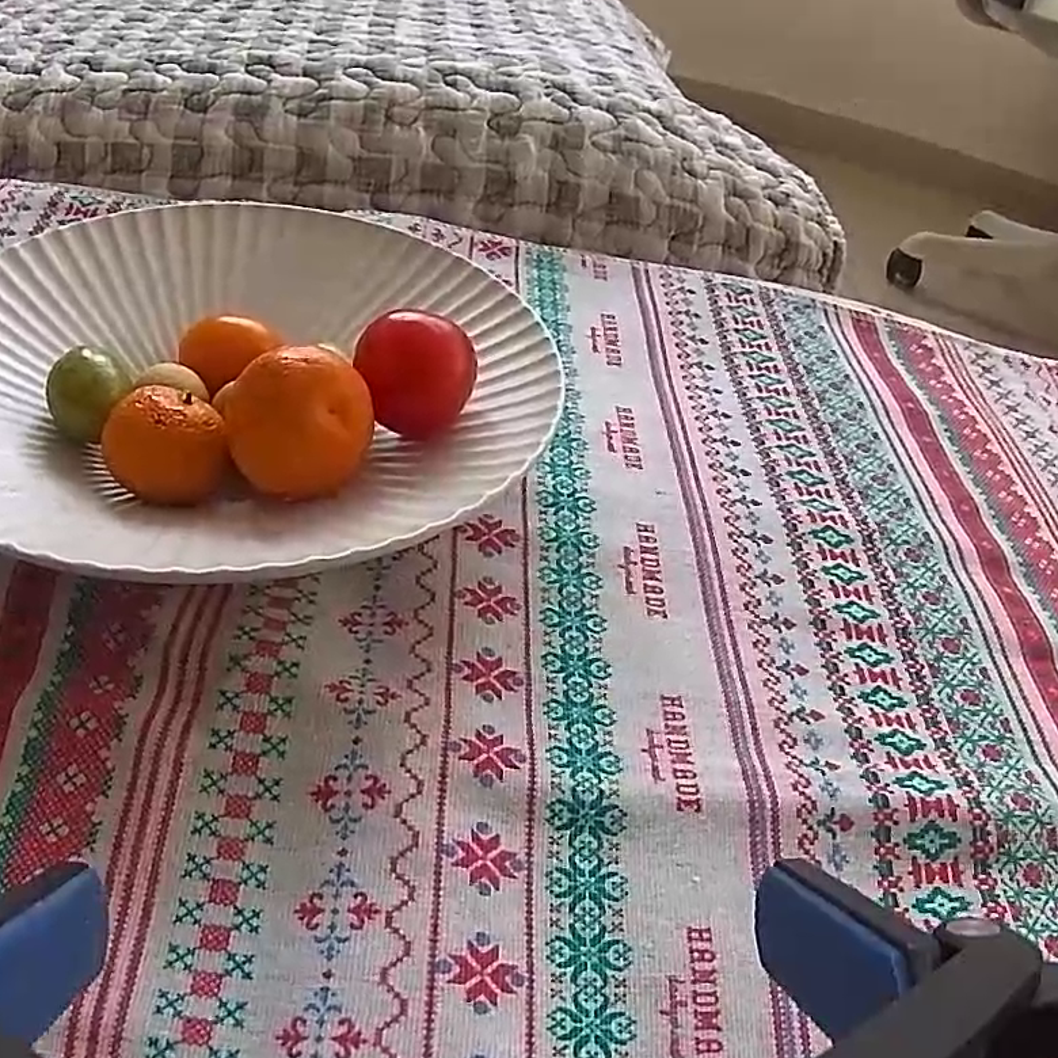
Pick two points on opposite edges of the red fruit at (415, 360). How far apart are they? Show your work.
Actual size ≈ 3.9 cm
Opposite edges: (394, 310), (445, 430)
Size in pixels = √((445 − 394)² + (430 − 310)²) = 130 px
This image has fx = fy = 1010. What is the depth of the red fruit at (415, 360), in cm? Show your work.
Distance = focal length × actual size ÷ size in pixels = 1010 × 3.9 ÷ 130 = 30.3 cm
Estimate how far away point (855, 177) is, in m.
1.68
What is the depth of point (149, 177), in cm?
44.0
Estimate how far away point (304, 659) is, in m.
0.25
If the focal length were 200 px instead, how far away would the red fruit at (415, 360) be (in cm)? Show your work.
Distance = focal length × actual size ÷ size in pixels = 200 × 3.9 ÷ 130 = 6.0 cm
